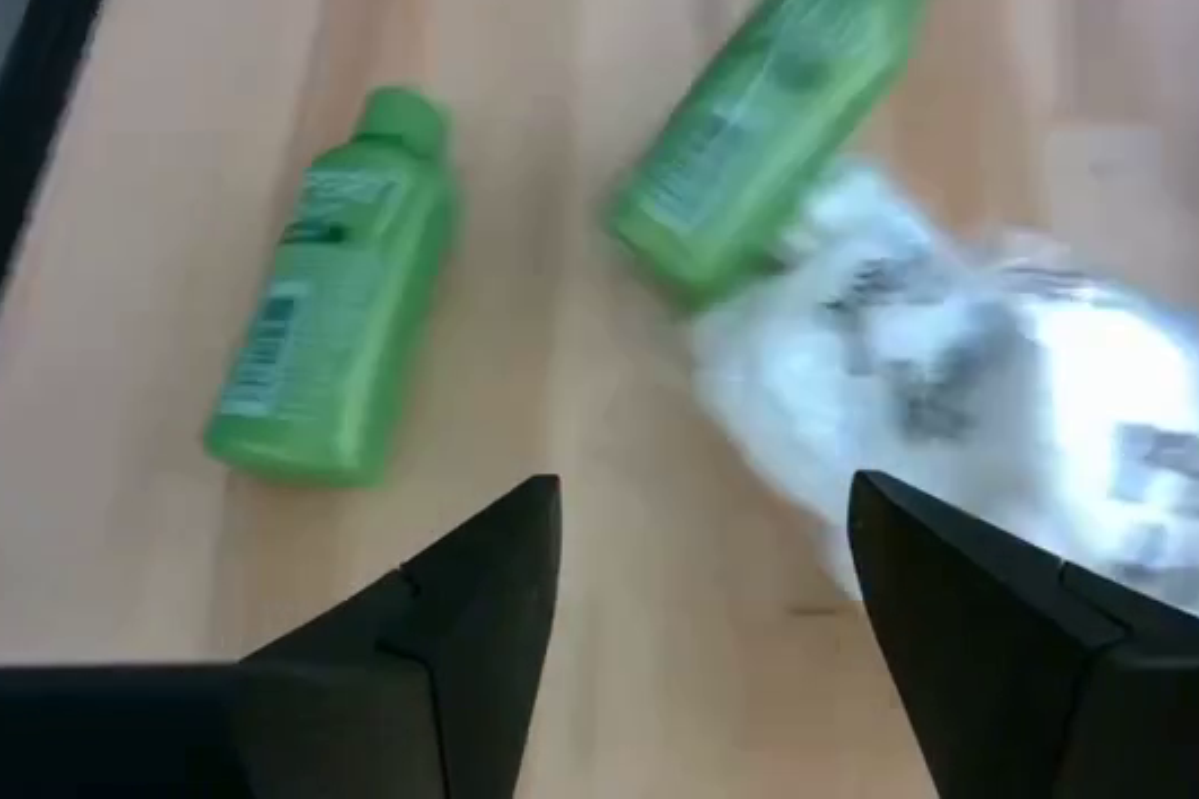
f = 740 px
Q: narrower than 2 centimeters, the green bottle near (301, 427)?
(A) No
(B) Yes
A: (A) No
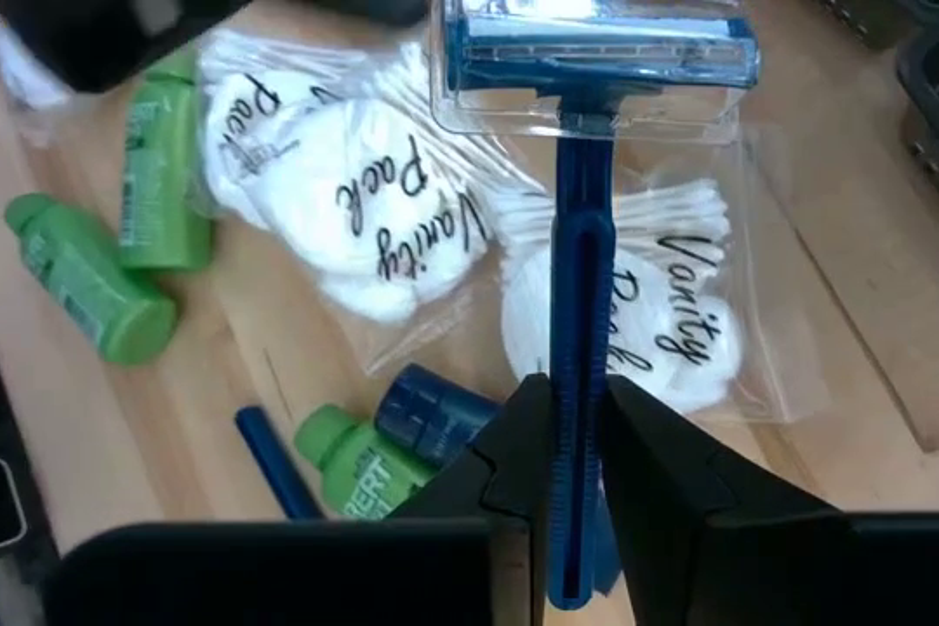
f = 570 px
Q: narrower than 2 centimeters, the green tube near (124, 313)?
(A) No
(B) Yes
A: (A) No
